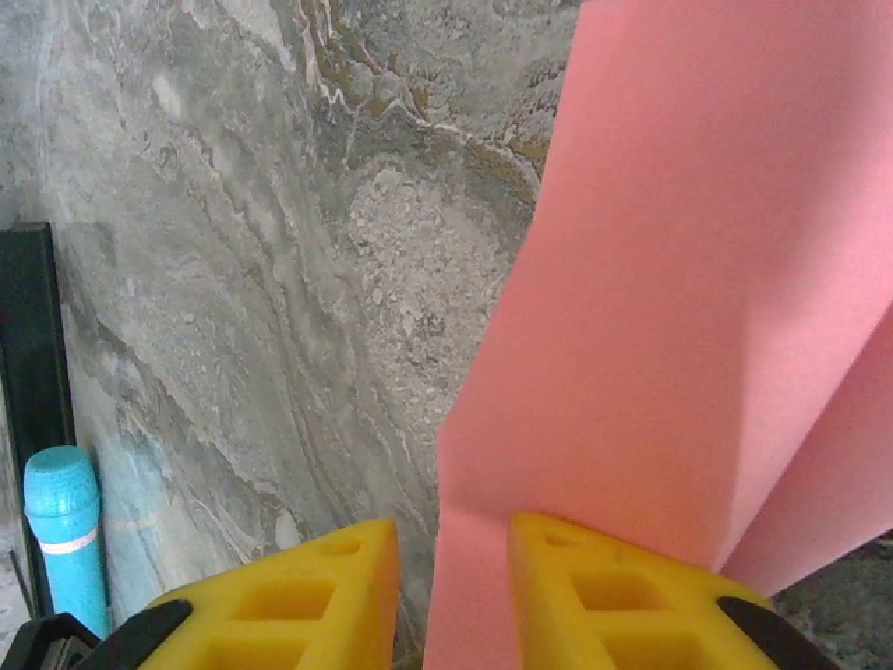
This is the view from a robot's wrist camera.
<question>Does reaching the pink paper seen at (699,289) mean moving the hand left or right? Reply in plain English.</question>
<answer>To reach the pink paper seen at (699,289), the hand has to go right.</answer>
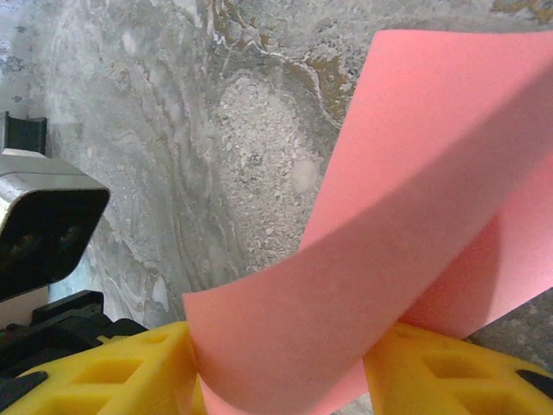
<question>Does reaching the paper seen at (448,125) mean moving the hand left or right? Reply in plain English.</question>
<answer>To reach the paper seen at (448,125), the hand has to go right.</answer>
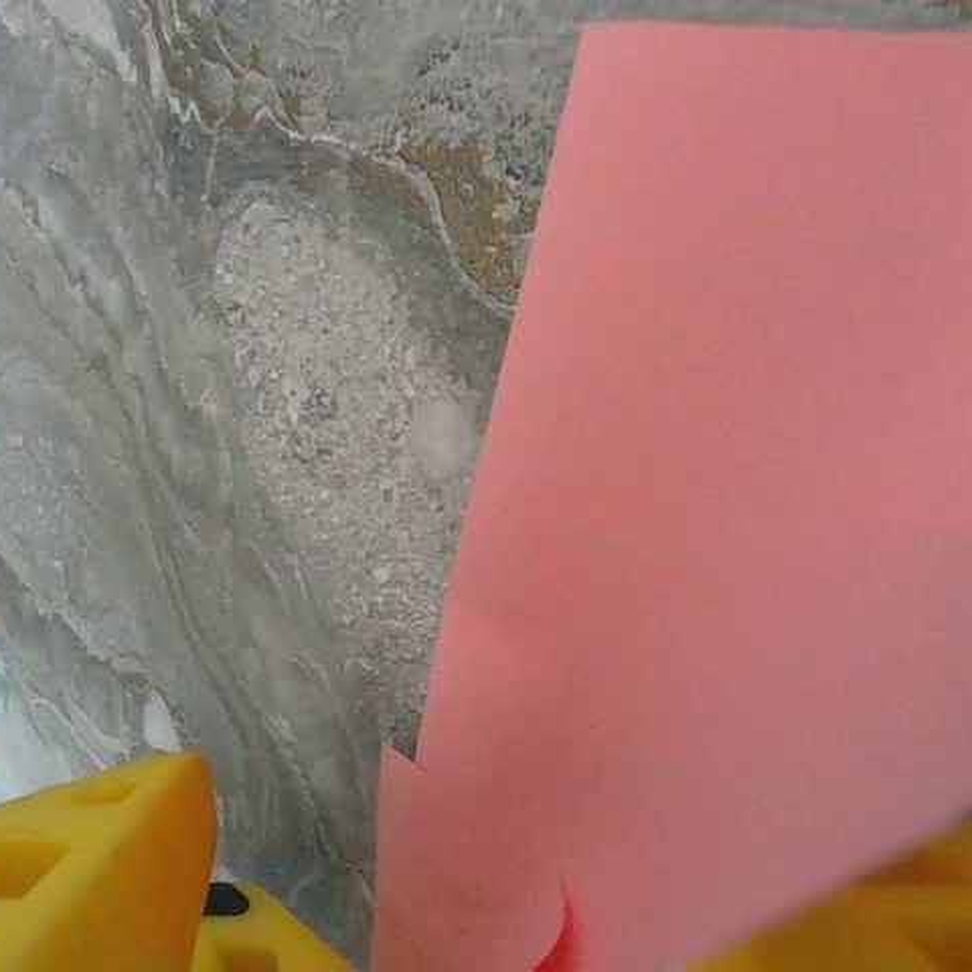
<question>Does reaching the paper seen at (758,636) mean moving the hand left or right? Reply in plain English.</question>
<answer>To reach the paper seen at (758,636), the hand has to go right.</answer>
